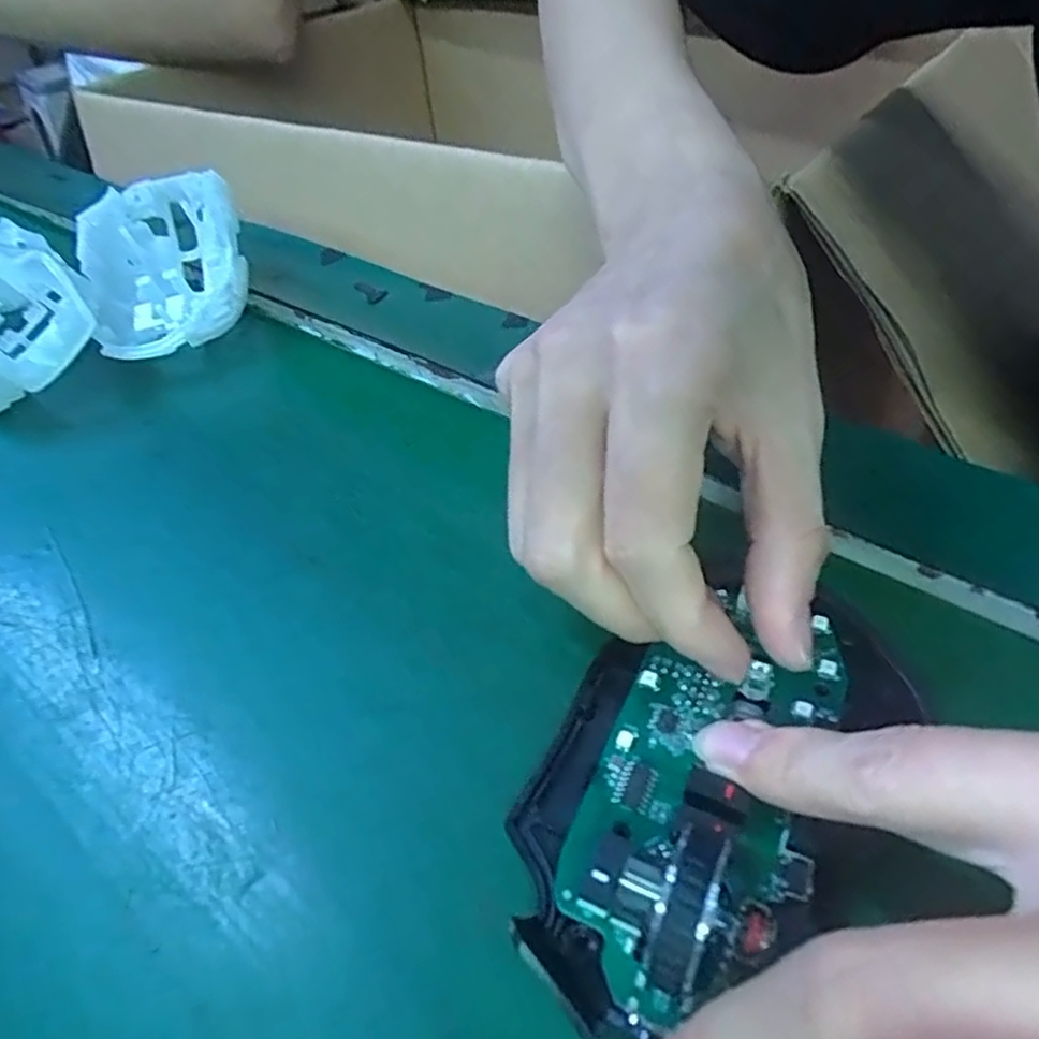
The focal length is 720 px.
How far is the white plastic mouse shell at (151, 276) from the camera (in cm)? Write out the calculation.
Edges: (161, 177), (161, 357)
True size ≈ 7.9 cm
Size in pixels = 357 - 177 = 180 px
Distance from the camera = focal length * true size / size in pixels = 720 * 7.9 / 180 = 31.6 cm
